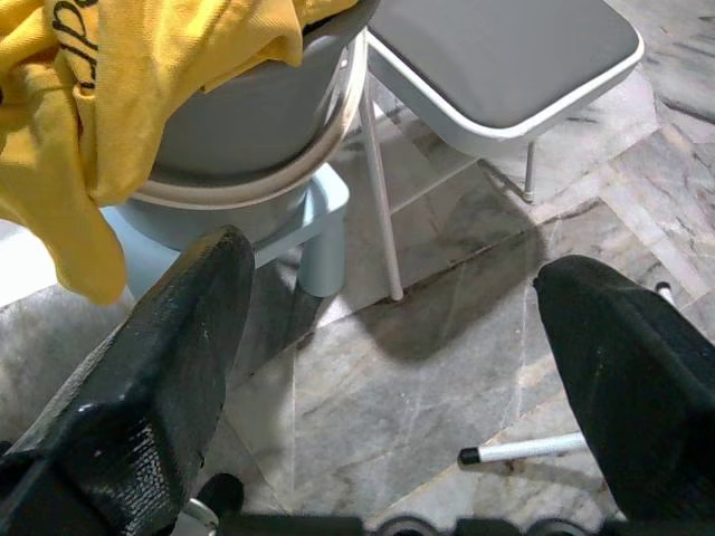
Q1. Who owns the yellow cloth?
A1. I can't tell from the photo who owns it.

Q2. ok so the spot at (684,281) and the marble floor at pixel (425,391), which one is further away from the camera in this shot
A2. the spot at (684,281)

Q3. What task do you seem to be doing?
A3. Possibly handling laundry at a tub

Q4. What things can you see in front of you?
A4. Yellow cloth, grey tub, stools, white rod, tiled floor

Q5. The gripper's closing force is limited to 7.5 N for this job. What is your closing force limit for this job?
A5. 7.5 N

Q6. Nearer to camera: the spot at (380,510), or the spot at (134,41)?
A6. the spot at (134,41)

